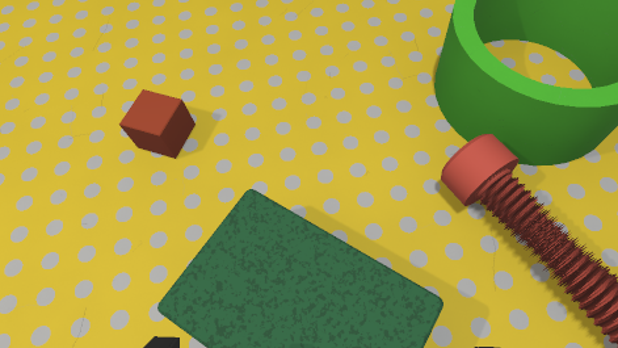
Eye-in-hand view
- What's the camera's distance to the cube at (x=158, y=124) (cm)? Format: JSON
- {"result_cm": 20.9}
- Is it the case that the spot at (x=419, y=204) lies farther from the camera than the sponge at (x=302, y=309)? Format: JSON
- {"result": true}
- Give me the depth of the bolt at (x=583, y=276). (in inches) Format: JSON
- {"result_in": 6.3}
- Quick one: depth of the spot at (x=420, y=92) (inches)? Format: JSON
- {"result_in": 9.2}
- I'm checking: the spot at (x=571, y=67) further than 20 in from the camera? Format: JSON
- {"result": false}
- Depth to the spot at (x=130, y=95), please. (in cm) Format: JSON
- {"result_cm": 24.8}
